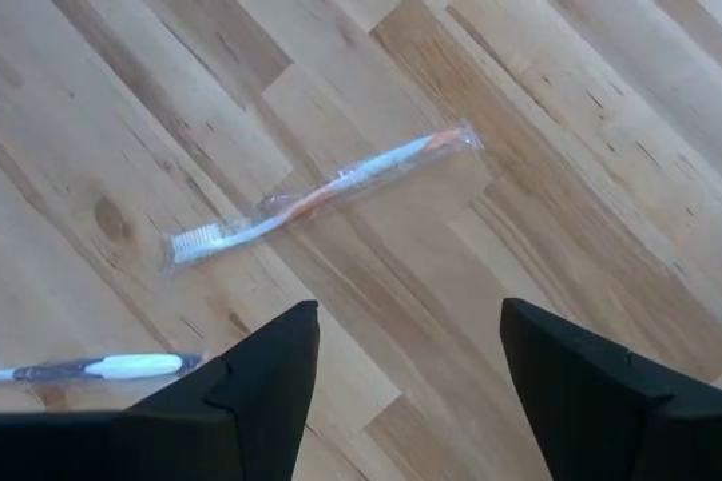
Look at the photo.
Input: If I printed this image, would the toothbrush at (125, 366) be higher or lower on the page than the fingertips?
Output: lower
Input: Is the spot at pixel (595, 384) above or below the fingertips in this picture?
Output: below
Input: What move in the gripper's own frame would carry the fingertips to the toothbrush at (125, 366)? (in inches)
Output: left 6.6 inches, down 4.4 inches, forward 5.0 inches
